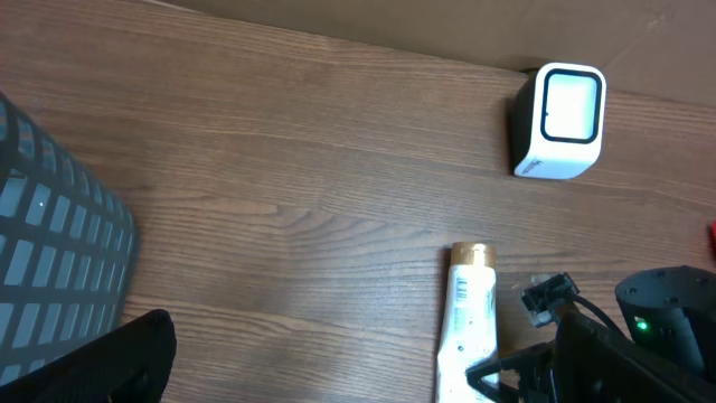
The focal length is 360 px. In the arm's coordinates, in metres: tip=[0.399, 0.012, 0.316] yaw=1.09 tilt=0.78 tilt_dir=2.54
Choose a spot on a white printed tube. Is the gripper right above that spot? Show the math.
White printed tube: at (468, 340)
Spot straight below the gripper: (321, 322)
Gap right in the image ~ 0.153 m
Gap up in the image ~ -0.017 m
Image right, in the arm's axes = (cos(yaw), sin(yaw)) = (cos(1.09), sin(1.09)) = (0.462, 0.887)
Image up, in the arm's axes = (-sin(yaw), cos(yaw)) = (-0.887, 0.462)
Move = gap right * image right + gap up * image up = 0.153 * (0.462, 0.887) + (-0.017) * (-0.887, 0.462) = (0.086, 0.128) m
Target = tip + move = (0.399, 0.012) + (0.086, 0.128) = (0.485, 0.140) m
Distance to move = sqrt(0.086**2 + 0.128**2) = 0.154 m
Lined up (within 0.02 m)? 0.154 >= 0.02, so no
